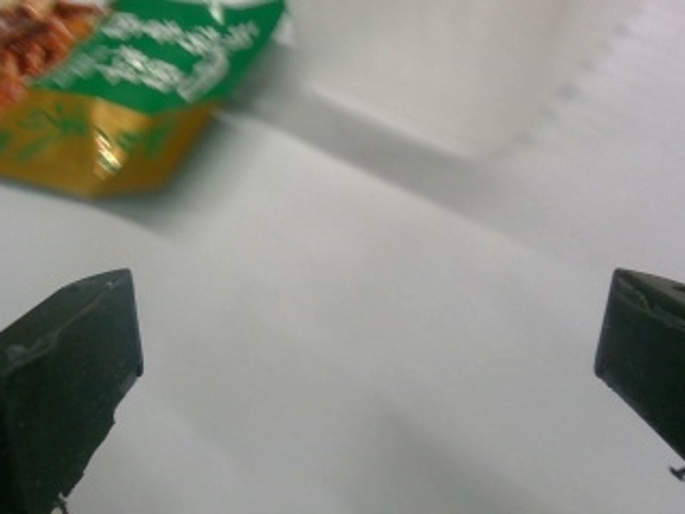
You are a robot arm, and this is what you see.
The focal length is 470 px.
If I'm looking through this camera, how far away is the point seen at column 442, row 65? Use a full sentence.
From the viewpoint of this photo, the point seen at column 442, row 65 is 195 mm away.
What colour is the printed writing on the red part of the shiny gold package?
The writing is on green, not red.
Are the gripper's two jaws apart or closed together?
The jaws are wide apart.
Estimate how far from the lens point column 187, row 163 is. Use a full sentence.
The distance from the camera to point column 187, row 163 is 231 mm.
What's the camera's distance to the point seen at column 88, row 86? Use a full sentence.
The estimated depth of the point seen at column 88, row 86 from the camera is 252 mm.
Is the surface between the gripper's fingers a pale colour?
Yes, it's whitish.
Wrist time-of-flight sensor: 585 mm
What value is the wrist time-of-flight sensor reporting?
585 mm
